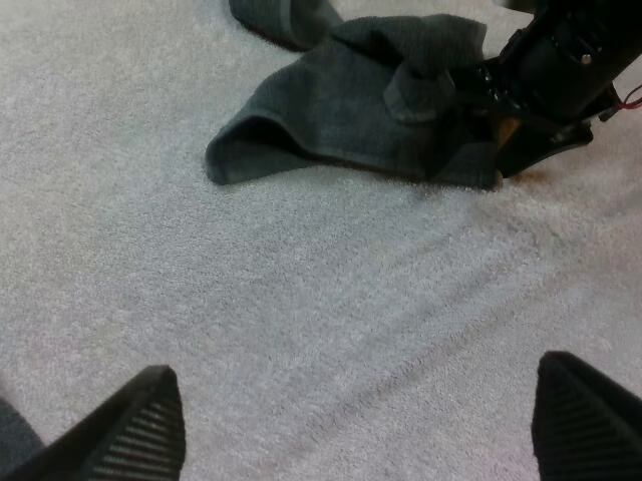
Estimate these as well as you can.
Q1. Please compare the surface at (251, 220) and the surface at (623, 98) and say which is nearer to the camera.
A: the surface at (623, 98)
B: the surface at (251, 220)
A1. B

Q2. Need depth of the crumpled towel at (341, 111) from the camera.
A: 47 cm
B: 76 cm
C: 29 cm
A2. A

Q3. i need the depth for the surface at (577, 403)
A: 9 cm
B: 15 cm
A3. A

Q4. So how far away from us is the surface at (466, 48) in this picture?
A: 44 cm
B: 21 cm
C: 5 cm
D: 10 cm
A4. A

